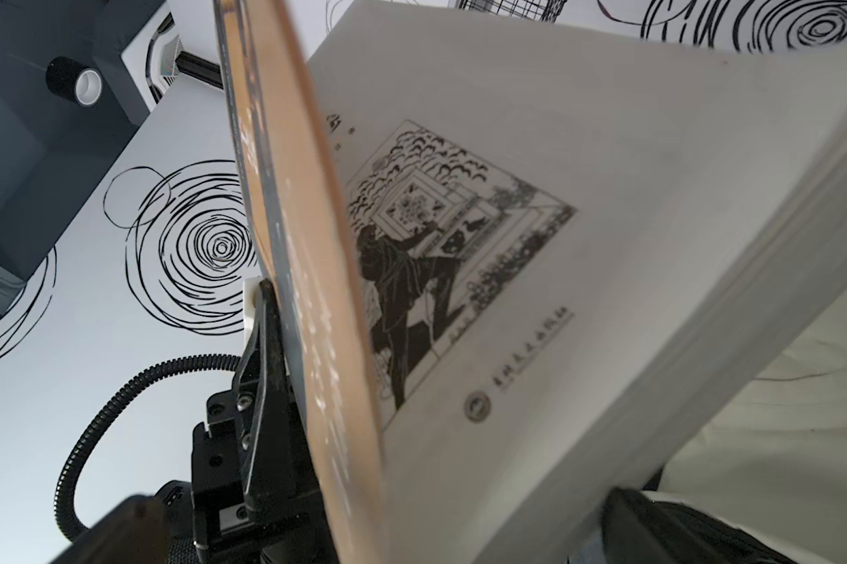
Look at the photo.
(1) For the TCP to reach the brown book at x=556, y=214, what translation is needed in the TCP frame, in cm?
Solution: Right by 3.4 cm, up by 5.4 cm and forward by 2.3 cm
